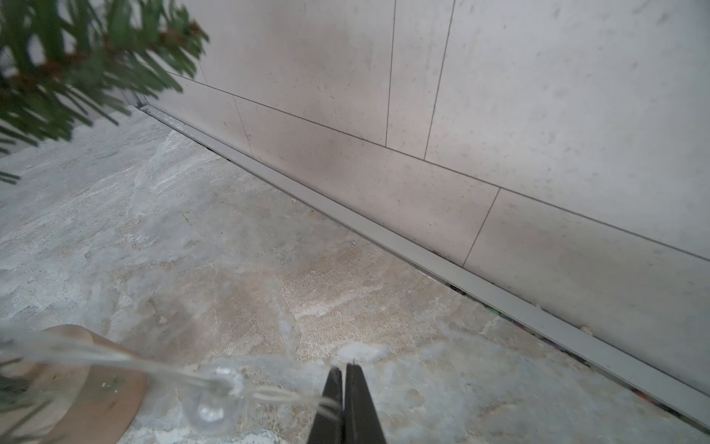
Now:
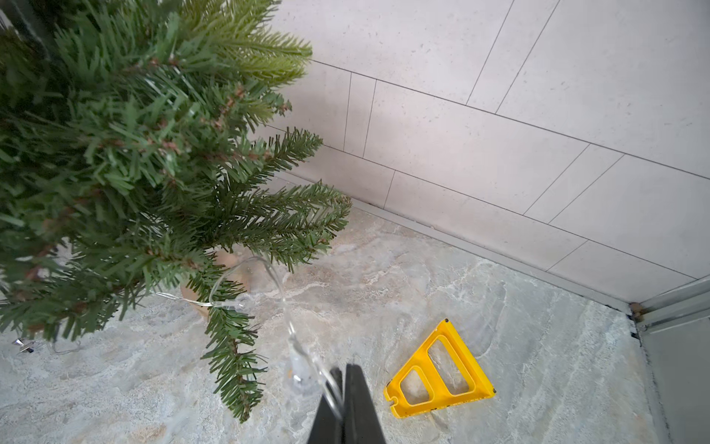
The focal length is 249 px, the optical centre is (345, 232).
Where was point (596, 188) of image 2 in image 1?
out of view
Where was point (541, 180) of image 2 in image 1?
out of view
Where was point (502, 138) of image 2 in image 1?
out of view
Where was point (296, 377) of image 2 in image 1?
out of view
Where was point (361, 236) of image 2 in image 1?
[392, 328]
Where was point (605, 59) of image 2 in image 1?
out of view
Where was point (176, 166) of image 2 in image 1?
moved
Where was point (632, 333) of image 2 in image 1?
out of view
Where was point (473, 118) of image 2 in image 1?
out of view
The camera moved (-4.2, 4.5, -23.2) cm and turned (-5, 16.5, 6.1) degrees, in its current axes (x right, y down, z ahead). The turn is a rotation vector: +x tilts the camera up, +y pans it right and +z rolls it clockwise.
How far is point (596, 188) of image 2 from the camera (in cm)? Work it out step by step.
In image 1: out of view, so can't triangulate
Depth by eye: about 33.1 cm
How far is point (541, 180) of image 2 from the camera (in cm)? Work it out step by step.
In image 1: out of view, so can't triangulate
Depth by eye: about 35.1 cm
